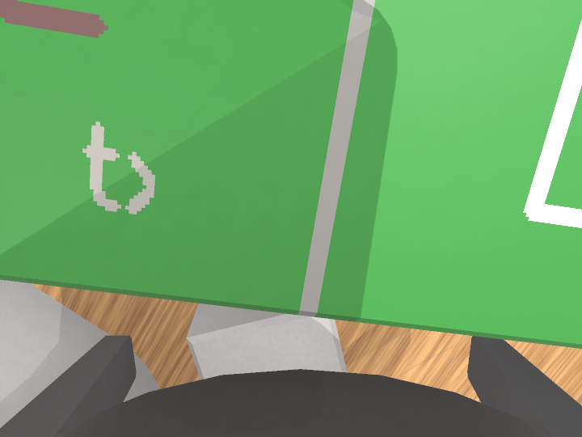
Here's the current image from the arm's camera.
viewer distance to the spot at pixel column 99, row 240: 0.030 metres
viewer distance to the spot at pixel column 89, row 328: 0.132 metres
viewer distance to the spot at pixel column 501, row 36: 0.028 metres
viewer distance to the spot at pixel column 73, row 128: 0.028 metres
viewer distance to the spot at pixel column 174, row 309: 0.135 metres
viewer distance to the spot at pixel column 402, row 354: 0.143 metres
